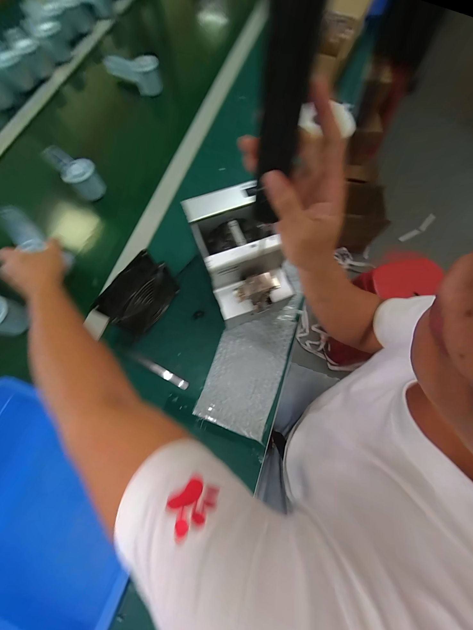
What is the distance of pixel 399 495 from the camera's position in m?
0.140

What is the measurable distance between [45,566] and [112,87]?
1135mm

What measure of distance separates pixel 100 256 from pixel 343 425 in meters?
0.620

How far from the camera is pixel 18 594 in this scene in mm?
308

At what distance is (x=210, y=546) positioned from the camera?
12.4 centimetres

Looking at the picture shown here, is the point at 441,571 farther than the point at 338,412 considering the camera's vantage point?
No

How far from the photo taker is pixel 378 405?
0.220 metres

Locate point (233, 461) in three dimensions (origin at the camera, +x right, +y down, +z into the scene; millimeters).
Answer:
(-4, 238, 365)

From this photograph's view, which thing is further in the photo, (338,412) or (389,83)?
(389,83)

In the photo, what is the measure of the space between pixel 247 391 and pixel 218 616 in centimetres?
29.3

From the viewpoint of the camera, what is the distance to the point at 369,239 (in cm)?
118.5

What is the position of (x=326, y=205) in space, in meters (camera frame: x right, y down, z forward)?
(0.083, -0.100, 0.206)

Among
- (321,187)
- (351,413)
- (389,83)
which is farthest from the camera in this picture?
(389,83)

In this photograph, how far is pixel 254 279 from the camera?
0.346 meters

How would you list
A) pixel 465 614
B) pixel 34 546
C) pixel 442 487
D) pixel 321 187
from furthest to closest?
pixel 34 546 → pixel 321 187 → pixel 442 487 → pixel 465 614

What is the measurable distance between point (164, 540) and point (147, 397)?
277mm

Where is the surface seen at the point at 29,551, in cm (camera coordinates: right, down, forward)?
(-32.1, 36.7, 34.8)

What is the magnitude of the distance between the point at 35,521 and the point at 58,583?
100mm

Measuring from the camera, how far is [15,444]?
0.427 meters

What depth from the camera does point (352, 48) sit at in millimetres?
518

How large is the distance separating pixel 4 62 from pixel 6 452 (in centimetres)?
93.2

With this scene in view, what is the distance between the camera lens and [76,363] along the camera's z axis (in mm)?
244

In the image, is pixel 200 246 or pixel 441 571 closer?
pixel 441 571
